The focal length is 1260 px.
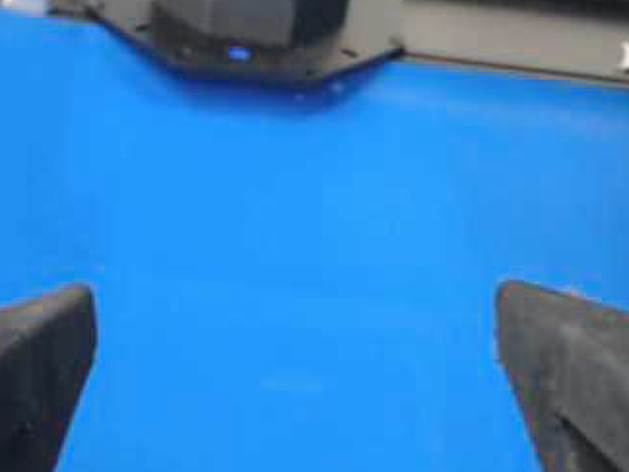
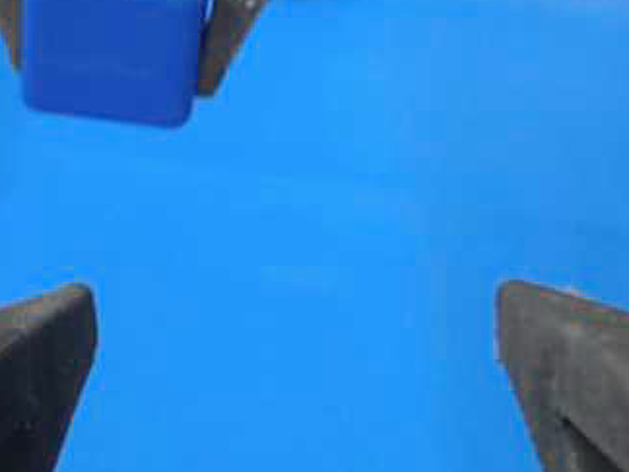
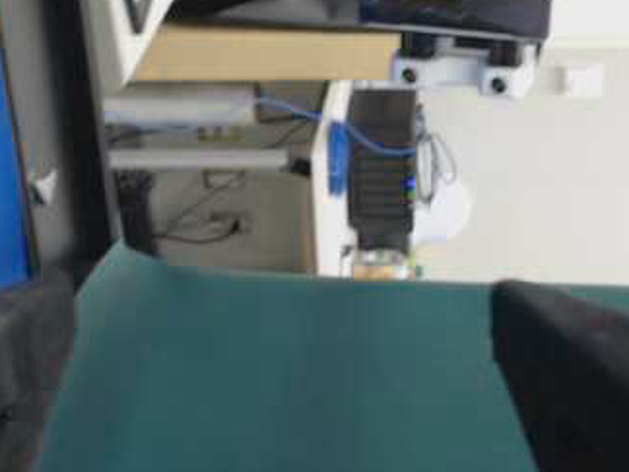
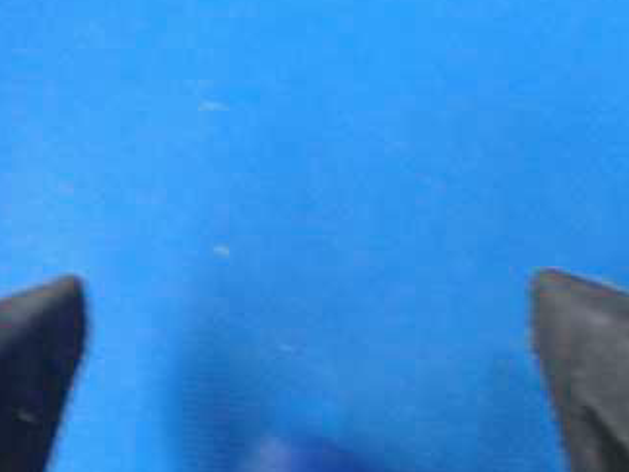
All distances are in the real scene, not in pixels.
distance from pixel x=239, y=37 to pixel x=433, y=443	7.1 centimetres
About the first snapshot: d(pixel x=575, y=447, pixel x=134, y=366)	43.1 centimetres
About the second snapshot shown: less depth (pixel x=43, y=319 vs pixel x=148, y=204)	pixel x=43, y=319
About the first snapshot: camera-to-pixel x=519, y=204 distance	69.5 centimetres
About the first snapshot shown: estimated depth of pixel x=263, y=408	54.0 centimetres
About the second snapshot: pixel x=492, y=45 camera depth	69.0 centimetres
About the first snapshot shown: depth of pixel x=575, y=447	13.3 centimetres
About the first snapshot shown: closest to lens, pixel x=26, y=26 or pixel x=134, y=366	pixel x=134, y=366
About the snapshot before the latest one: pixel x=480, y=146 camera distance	314.9 centimetres
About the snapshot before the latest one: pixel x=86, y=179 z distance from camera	95.8 centimetres
